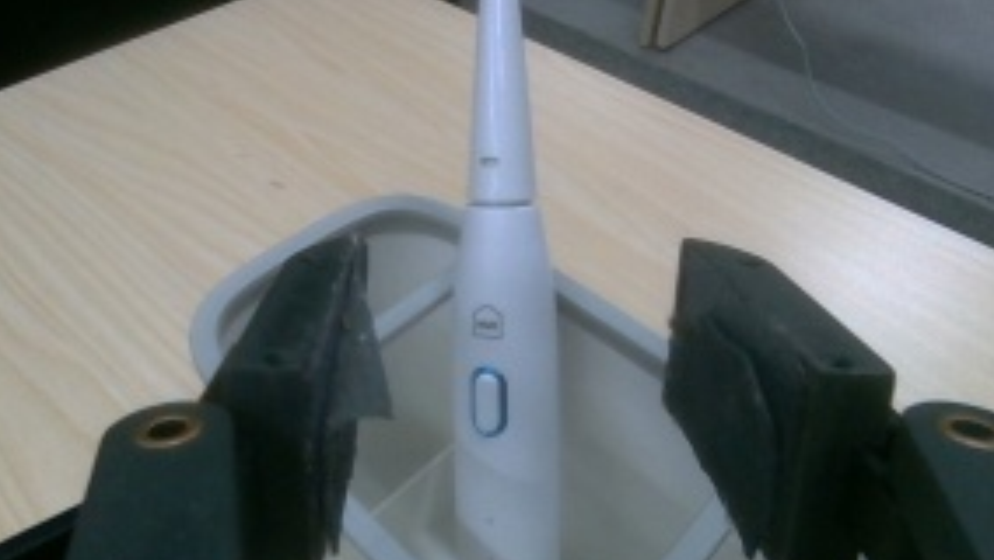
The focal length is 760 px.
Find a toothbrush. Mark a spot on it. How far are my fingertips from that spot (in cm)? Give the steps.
Where the fingertips would meet: at (510, 289), depth ≈ 11.2 cm
Toothbrush: at (505, 404), depth ≈ 16.6 cm
Forward = object depth - fingertip depth = 16.6 - 11.2 = 5.4 cm
Right of the fingertips ≈ 0.3 cm
Down from the fingertips ≈ 2.8 cm
Straight-line distance = √(forward² + right² + down²) = √(5.4² + 0.3² + 2.8²) = 6.1 cm
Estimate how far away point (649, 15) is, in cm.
178.7
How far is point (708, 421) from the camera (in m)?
0.089
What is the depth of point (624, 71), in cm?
174.8
